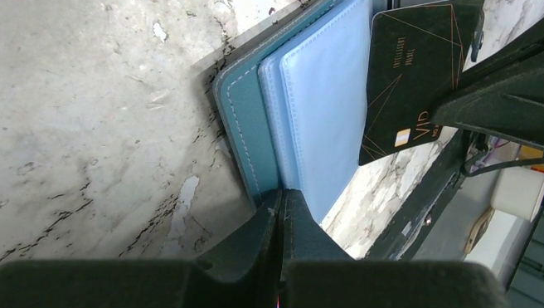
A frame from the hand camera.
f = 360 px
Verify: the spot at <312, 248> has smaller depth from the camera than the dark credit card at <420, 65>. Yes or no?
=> yes
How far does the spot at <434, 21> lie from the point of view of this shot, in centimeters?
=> 14.7 cm
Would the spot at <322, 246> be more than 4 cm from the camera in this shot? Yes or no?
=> yes
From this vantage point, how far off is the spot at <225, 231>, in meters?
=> 0.140 m
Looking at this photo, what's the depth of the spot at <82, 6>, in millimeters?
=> 78 mm
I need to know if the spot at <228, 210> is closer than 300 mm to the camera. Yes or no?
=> yes
